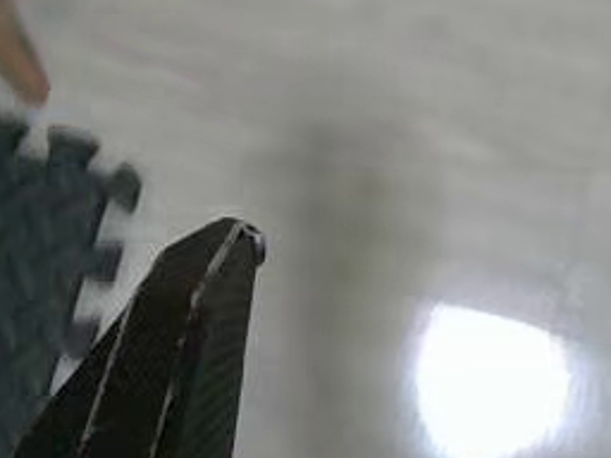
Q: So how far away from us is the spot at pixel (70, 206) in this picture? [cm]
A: 77.8 cm
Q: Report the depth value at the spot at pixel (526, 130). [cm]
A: 72.9 cm
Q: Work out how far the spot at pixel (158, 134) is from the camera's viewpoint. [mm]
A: 787 mm
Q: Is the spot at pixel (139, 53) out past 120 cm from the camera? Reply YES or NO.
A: NO
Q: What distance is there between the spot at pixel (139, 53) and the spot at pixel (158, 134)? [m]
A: 0.074 m
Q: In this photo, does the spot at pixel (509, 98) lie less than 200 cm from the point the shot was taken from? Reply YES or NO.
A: YES
